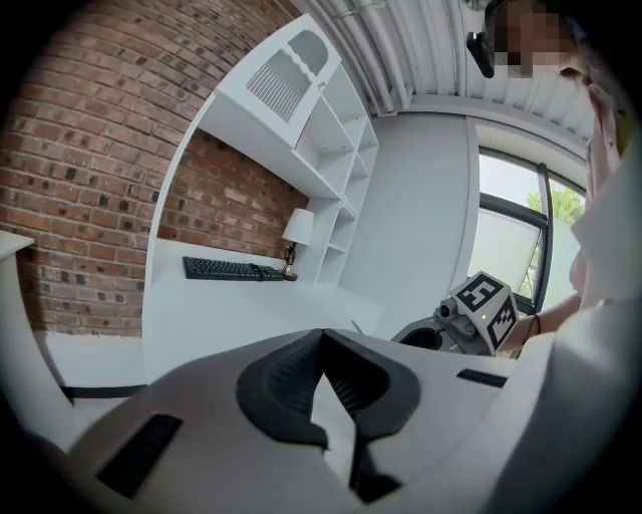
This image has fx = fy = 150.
In the real scene, the surface at x=241, y=286 and the surface at x=366, y=198 are separated by 109.7 cm, point to point.
The surface at x=451, y=330 and the surface at x=357, y=171 are 100.0 cm apart.
The surface at x=366, y=198 lies at roughly 114.0 cm from the camera.
